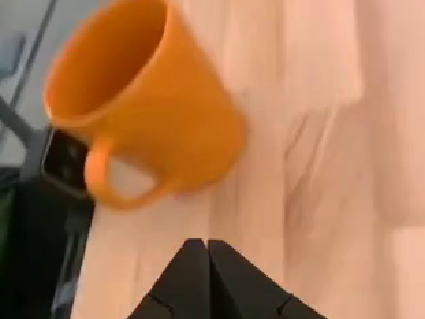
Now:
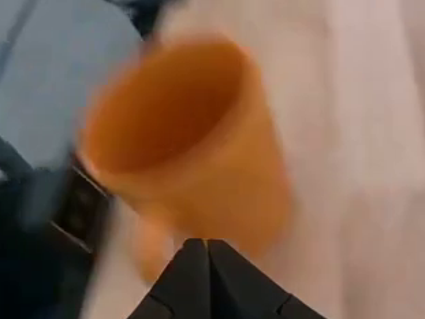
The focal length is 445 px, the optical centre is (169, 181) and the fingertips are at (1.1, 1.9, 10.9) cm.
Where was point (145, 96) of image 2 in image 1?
[95, 49]
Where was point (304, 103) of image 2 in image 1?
[260, 41]
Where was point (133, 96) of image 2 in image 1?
[85, 51]
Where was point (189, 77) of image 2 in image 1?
[128, 26]
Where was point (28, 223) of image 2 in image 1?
[25, 175]
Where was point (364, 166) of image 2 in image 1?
[305, 87]
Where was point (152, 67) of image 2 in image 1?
[96, 23]
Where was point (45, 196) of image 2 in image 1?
[37, 152]
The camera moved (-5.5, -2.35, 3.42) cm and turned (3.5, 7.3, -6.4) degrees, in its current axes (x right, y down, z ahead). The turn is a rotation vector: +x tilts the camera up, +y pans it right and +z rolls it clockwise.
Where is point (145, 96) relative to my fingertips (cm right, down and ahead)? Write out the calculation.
Match in image 1: (95, 49)
Lens distortion: small
With the camera's turn undone = (95, 49) rotated by (-3.5, -7.3, 6.4) degrees = (51, 64)
Parallax in x = 51 - 145 = -94 px
Pixels from centre = 51 - 169 = -118 px
Depth = (focal length × move right - pixels from centre × move ahead) / parallax = (445 × (-5.5) - (-118) × 3.42) / (-94) = (-2447.5 - (-403.56)) / (-94) = -2043.94 / (-94) = 21.7 cm
Right of the camera = (x - centre x) × depth / focal length = (145 - 169) × 21.7 / 445 = -1.2 cm
Down from the camera = (y - centre y) × depth / focal length = (96 - 181) × 21.7 / 445 = -4.1 cm
From the fingertips = (right, down, depth) - fingertips = (-1.2, -4.1, 21.7) - (1.1, 1.9, 10.9) = (-2.3, -6.0, 10.8) cm
Would closing now pinch that exact spot? no
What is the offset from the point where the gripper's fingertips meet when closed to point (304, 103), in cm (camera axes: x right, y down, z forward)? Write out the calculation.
Match in image 1: (260, 41)
Lens distortion: small
With the camera's turn undone = (260, 41) rotated by (-3.5, -7.3, 6.4) degrees = (214, 80)
Parallax in x = 214 - 304 = -90 px
Pixels from centre = 214 - 169 = 45 px
Depth = (focal length × move right - pixels from centre × move ahead) / parallax = (445 × (-5.5) - 45 × 3.42) / (-90) = (-2447.5 - 153.9) / (-90) = -2601.4 / (-90) = 28.9 cm
Right of the camera = (x - centre x) × depth / focal length = (304 - 169) × 28.9 / 445 = 8.8 cm
Down from the camera = (y - centre y) × depth / focal length = (103 - 181) × 28.9 / 445 = -5.1 cm
From the fingertips = (right, down, depth) - fingertips = (8.8, -5.1, 28.9) - (1.1, 1.9, 10.9) = (7.7, -7.0, 18.0) cm
Would closing now pinch that exact spot? no
